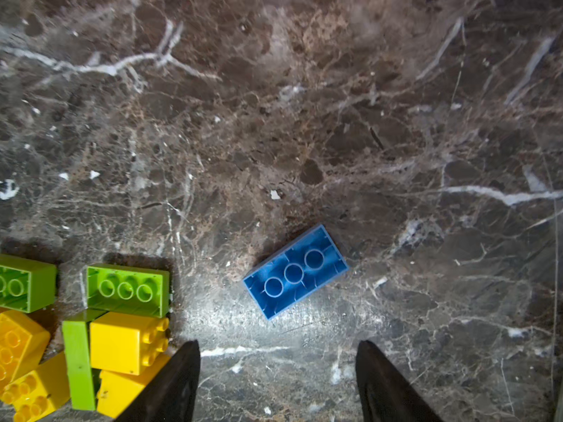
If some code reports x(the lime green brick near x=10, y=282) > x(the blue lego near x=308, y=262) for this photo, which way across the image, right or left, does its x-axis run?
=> left
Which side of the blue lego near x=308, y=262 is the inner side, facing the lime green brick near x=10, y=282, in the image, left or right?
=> left
